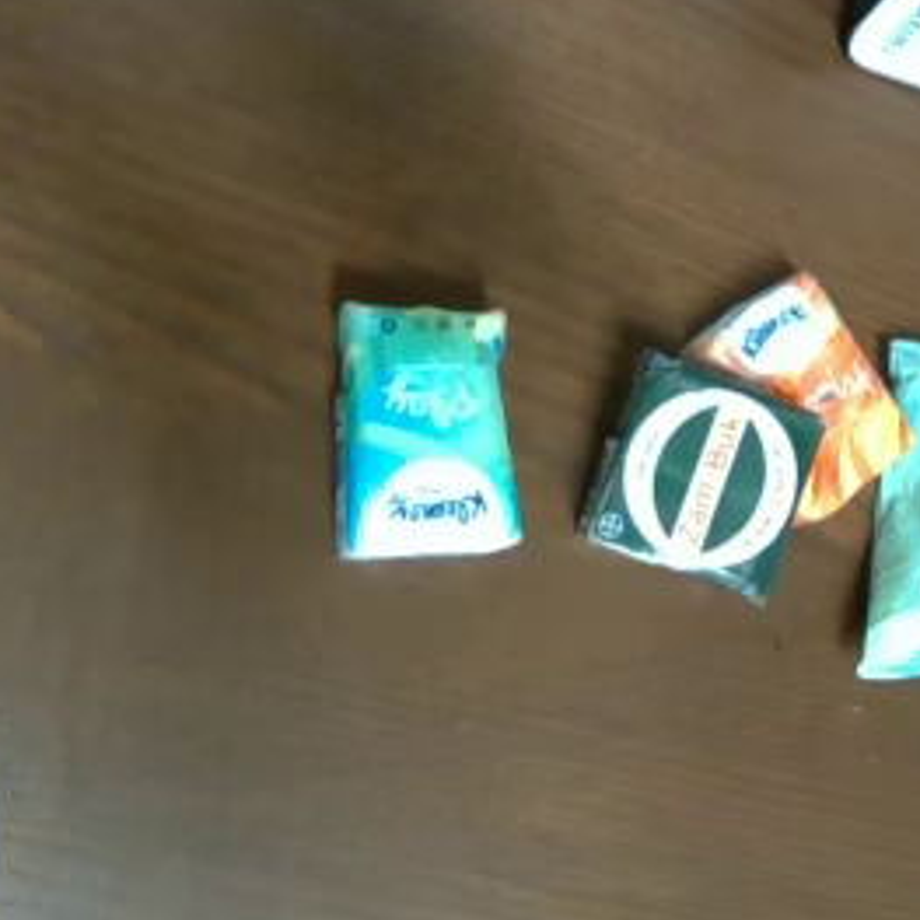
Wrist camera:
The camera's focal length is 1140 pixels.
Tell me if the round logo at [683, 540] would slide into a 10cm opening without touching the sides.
yes
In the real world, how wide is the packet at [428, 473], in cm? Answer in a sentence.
The packet at [428, 473] is roughly 4.9cm across.
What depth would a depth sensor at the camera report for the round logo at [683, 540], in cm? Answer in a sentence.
The round logo at [683, 540] appears at a camera distance of 35.7cm.
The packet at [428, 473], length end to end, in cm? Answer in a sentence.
The real-world length of the packet at [428, 473] comes to approximately 7.2cm.
